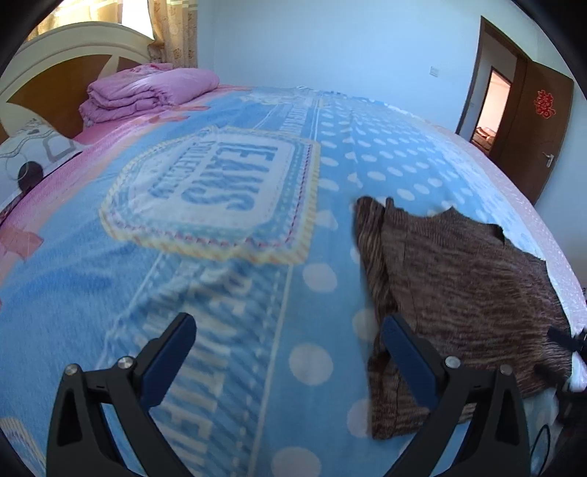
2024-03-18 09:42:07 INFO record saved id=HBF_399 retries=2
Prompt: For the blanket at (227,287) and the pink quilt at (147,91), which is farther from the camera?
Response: The pink quilt.

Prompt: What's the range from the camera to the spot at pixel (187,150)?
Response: Approximately 32.7 centimeters.

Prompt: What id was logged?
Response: HBF_399

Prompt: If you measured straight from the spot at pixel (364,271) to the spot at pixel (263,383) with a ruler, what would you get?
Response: Approximately 12.8 centimeters.

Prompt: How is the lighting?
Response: Bright, natural-looking indoor light

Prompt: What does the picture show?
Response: A bedroom seen from a gripper's camera, with a dark brown garment spread on a bed covered by a blue patterned sheet.

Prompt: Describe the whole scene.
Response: A bed with a blue patterned sheet fills most of the view, with a dark brown piece of clothing lying on its right side and a folded pink bedding item near the headboard. Black gripper fingers reach in from the bottom edge. Behind the bed are pale walls, patterned curtains and an open brown door with a red decoration.

